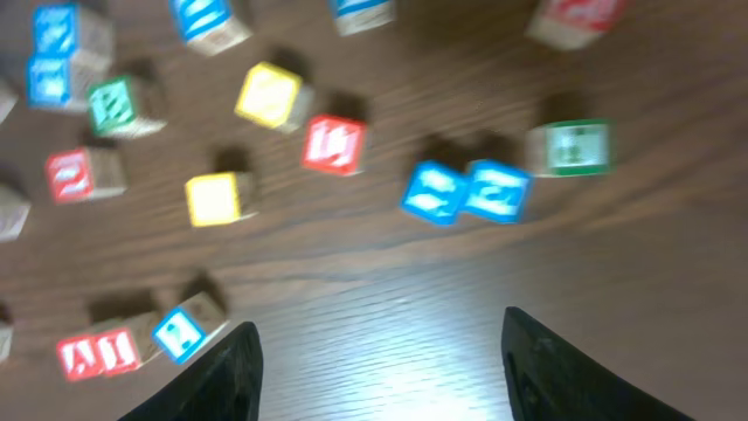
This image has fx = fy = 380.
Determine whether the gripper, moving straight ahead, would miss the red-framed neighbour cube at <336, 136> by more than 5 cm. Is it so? No.
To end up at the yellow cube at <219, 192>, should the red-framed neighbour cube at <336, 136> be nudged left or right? left
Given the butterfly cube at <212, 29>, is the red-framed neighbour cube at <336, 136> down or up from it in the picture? down
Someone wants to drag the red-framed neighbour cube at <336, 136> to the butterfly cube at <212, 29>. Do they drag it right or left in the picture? left
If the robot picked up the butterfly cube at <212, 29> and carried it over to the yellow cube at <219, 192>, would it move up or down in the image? down
